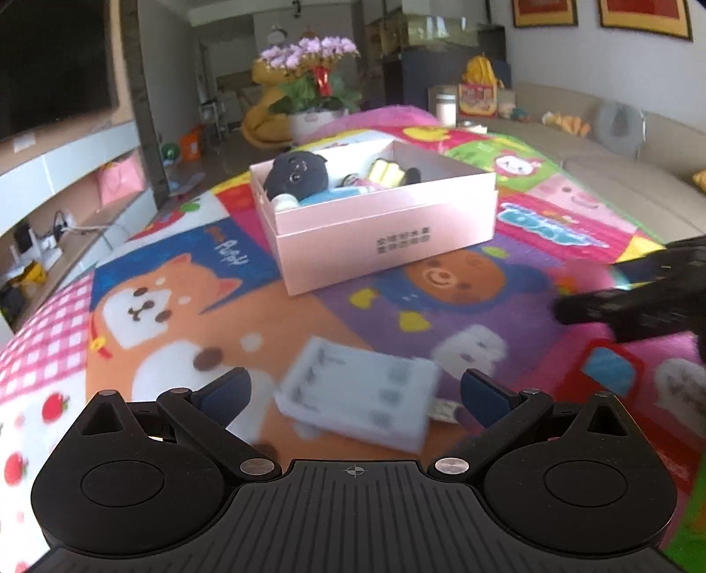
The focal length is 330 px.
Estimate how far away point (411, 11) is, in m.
2.67
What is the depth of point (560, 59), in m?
1.47
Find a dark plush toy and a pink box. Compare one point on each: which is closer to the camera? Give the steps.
Dark plush toy: pixel (298, 173), depth: about 31.0 cm
Pink box: pixel (342, 239), depth: about 23.8 cm
Compare the depths: 23.8 < 31.0
Closer: pink box
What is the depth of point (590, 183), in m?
0.95
